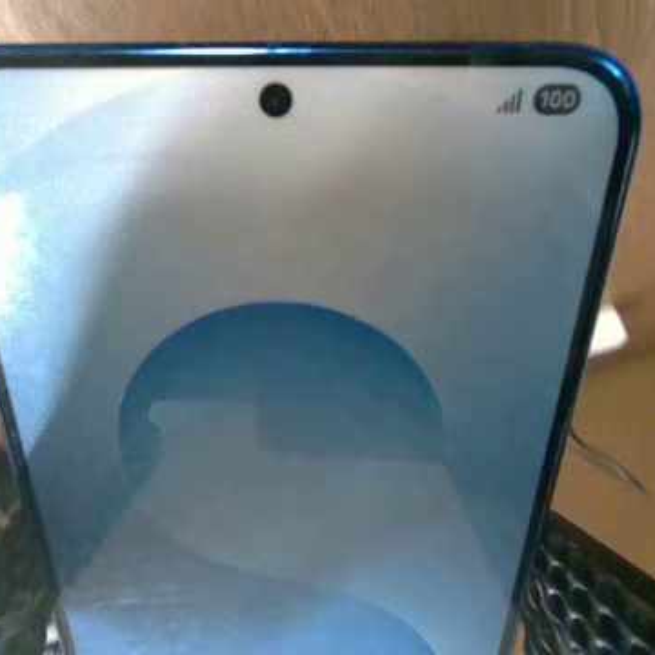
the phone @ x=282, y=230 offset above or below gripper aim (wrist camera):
up 5.3 cm
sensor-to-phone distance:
6.6 cm
